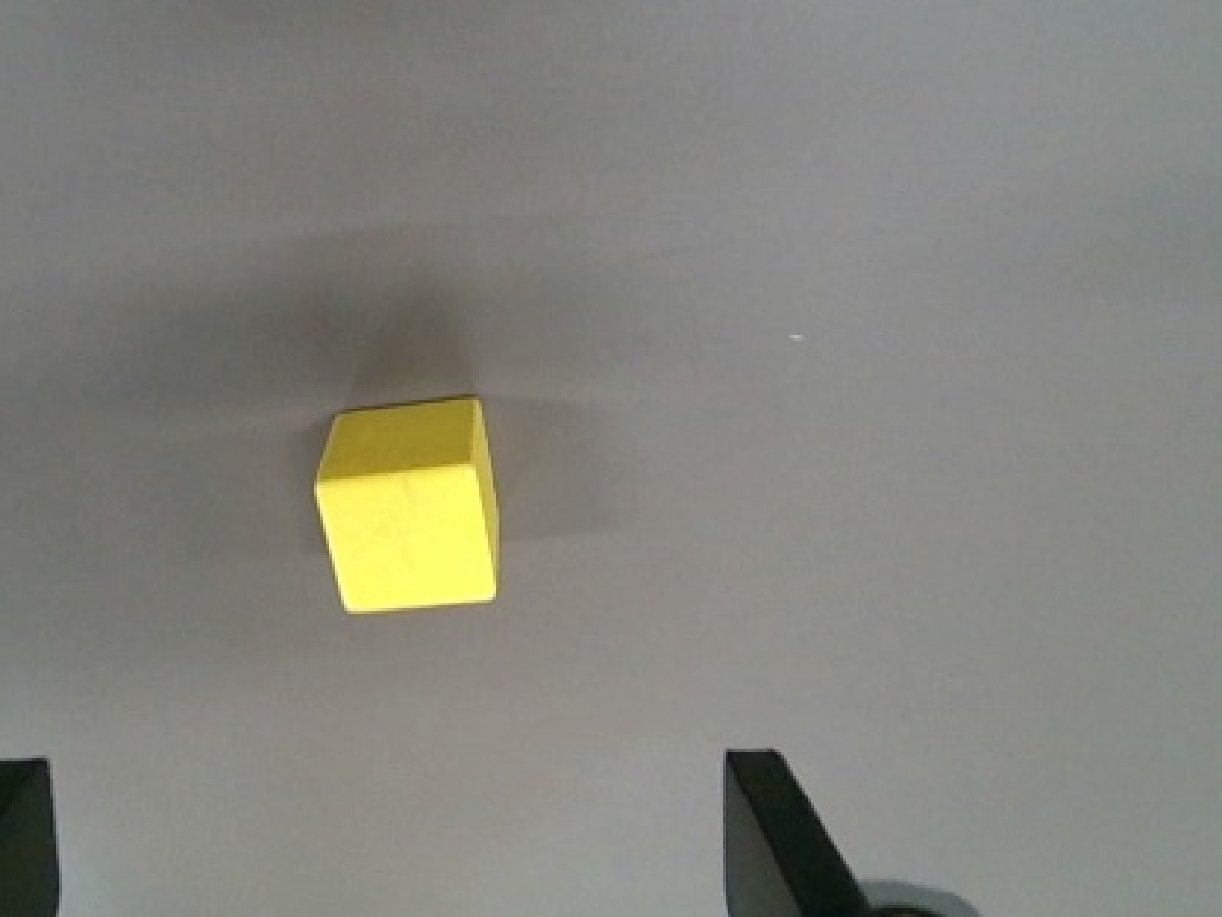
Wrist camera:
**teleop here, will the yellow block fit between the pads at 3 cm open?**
no

